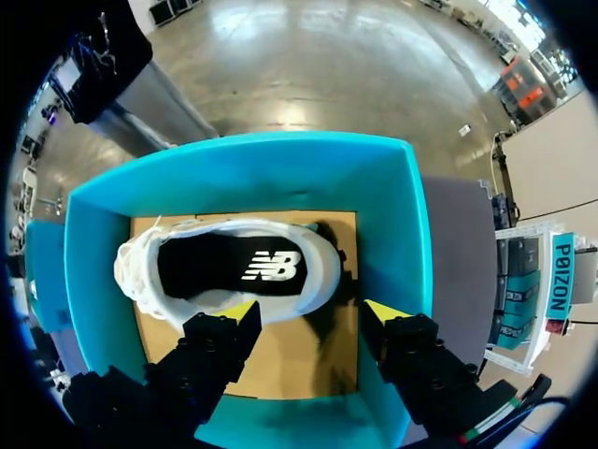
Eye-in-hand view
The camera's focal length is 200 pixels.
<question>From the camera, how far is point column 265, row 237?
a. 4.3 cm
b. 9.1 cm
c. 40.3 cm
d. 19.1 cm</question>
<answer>d. 19.1 cm</answer>
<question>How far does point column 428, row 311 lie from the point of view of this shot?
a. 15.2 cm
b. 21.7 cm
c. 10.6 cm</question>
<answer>c. 10.6 cm</answer>
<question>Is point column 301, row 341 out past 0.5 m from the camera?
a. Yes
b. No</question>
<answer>b. No</answer>
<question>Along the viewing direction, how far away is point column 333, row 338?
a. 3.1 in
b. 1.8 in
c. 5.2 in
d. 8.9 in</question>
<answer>d. 8.9 in</answer>
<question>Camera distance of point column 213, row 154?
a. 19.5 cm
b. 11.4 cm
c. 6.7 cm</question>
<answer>b. 11.4 cm</answer>
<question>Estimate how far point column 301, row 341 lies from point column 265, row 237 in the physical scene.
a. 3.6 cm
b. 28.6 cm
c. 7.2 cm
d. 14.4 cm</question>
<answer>d. 14.4 cm</answer>
